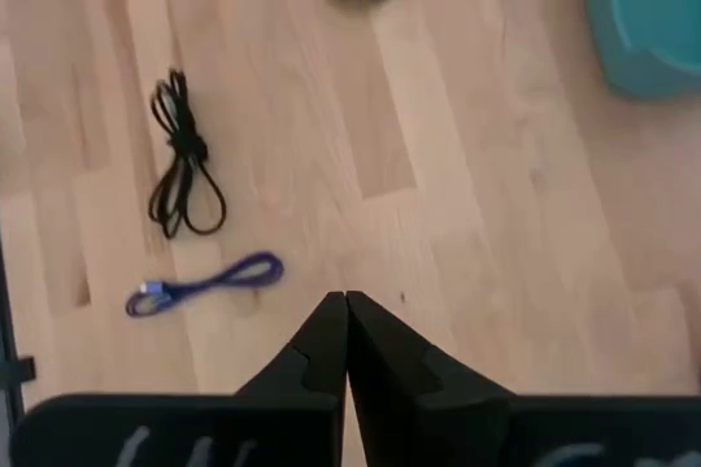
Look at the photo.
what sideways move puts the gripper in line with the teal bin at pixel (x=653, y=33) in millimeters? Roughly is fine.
281 millimeters to the right

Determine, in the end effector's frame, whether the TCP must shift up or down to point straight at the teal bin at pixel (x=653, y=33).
up

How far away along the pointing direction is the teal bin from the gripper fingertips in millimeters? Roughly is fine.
288 millimeters

